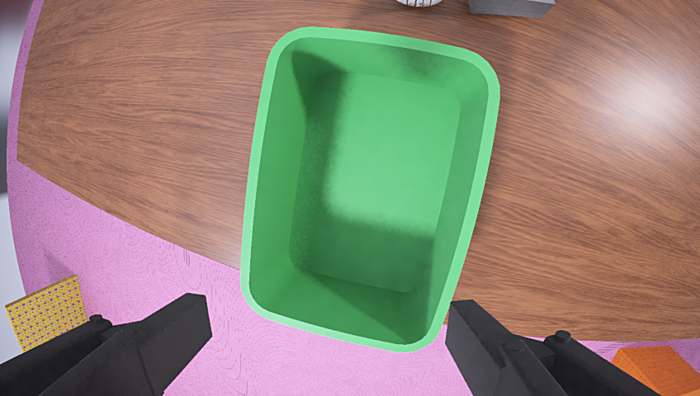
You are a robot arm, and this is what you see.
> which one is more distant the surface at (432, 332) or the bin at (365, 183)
The bin at (365, 183).
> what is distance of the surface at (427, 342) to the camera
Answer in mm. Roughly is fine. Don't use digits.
One hundred eighty millimetres.
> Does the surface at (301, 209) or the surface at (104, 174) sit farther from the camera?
The surface at (104, 174).
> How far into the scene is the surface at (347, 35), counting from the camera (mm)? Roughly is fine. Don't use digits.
One hundred fifty-seven millimetres.
